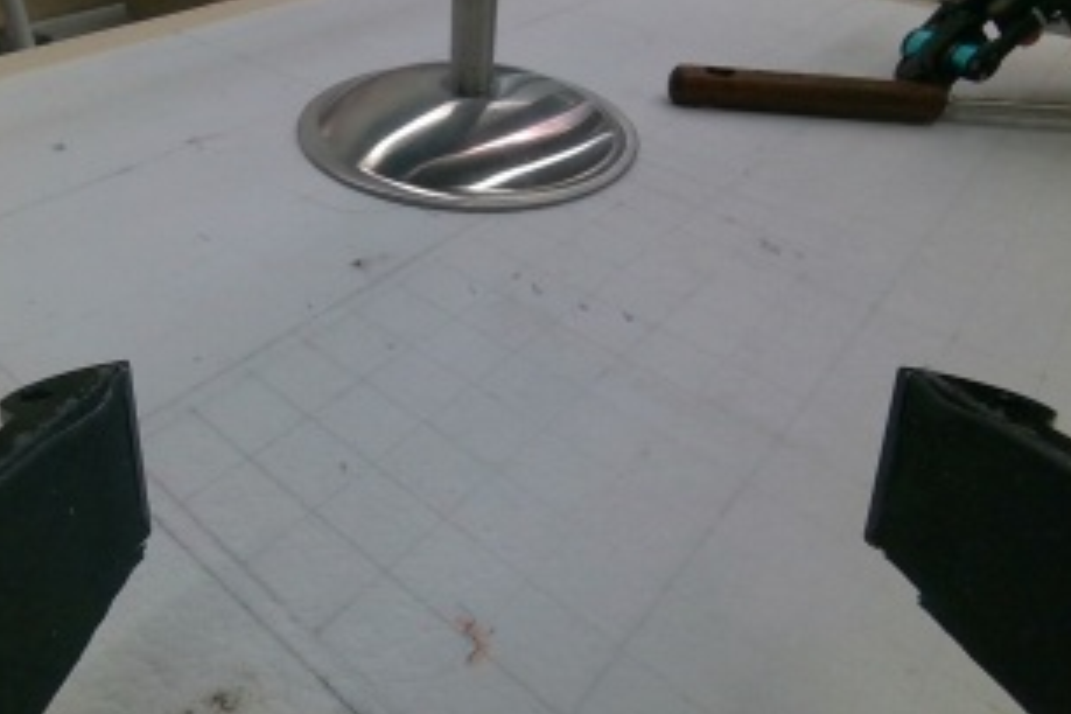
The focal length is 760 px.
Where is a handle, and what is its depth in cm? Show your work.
Pixel: (810, 92)
Opposite edges: (669, 84), (945, 104)
Span in the image = √((945 - 669)² + (104 - 84)²) = 277 px
Physical span ≈ 13.3 cm
Depth = focal length × physical span / span in the image = 760 × 13.3 / 277 = 36.5 cm
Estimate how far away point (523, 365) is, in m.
0.219
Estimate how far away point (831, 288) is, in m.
0.257
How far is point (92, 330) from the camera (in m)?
0.223
